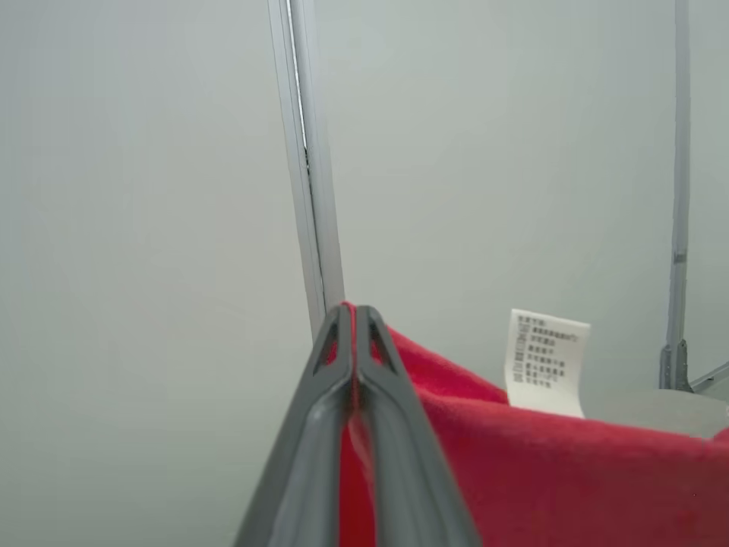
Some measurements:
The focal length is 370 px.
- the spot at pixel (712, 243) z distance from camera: 108cm.
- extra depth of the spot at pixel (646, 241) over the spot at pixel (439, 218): 25cm.
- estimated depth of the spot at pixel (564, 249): 89cm.
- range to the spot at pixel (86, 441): 55cm.
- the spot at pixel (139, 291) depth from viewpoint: 57cm.
